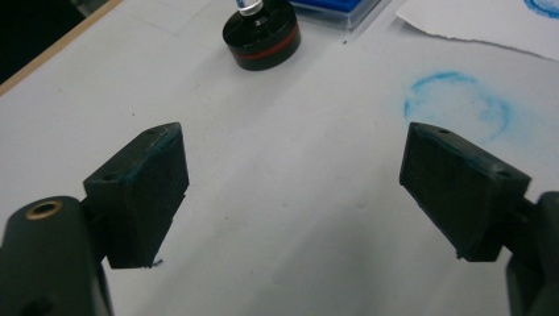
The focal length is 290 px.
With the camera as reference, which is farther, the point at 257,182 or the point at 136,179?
the point at 257,182

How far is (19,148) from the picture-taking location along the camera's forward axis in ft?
0.811

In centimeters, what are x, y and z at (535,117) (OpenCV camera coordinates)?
(11.5, -1.8, 12.8)

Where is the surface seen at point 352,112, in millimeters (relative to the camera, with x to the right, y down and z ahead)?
(40, -26, 159)

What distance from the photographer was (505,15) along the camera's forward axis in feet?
0.528

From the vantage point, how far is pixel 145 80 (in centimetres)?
24.1

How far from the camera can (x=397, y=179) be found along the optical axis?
0.132m

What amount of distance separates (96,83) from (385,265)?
0.931ft

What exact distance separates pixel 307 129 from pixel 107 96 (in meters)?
0.190

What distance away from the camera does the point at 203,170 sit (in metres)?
0.170

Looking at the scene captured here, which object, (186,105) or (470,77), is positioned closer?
(470,77)

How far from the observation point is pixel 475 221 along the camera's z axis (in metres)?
0.073

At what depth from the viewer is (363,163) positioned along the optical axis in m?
0.141

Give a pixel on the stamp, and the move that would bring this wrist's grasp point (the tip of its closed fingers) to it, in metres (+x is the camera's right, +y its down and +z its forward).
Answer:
(261, 36), offset (-0.016, -0.074, 0.076)

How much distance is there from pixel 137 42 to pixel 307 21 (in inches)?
6.96

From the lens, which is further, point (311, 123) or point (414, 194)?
point (311, 123)

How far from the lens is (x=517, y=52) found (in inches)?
5.80

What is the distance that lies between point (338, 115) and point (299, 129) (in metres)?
0.023
